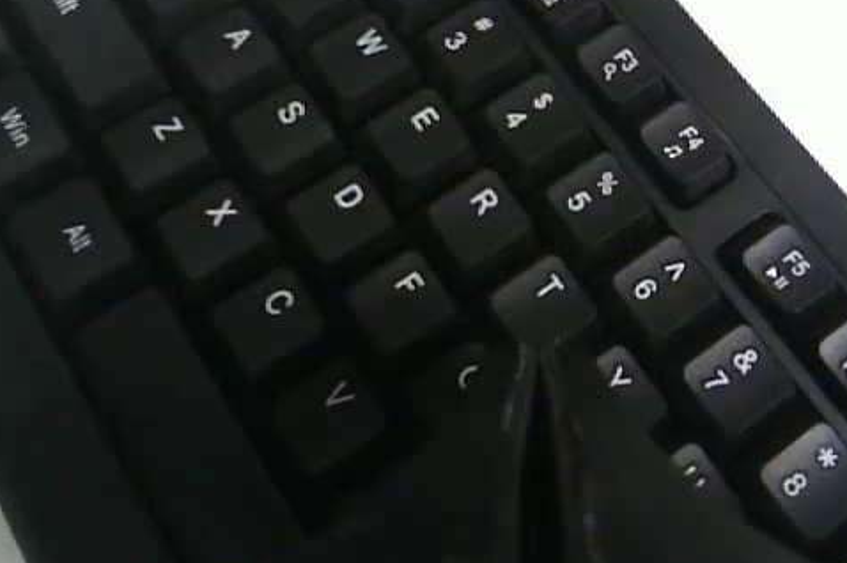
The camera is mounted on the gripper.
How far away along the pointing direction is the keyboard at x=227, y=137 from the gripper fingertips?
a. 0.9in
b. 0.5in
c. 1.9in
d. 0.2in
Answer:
c.
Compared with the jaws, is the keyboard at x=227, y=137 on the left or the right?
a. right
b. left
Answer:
b.
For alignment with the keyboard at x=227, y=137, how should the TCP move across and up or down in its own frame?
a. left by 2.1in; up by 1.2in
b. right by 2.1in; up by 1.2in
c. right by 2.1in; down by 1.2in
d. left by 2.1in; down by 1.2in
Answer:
a.
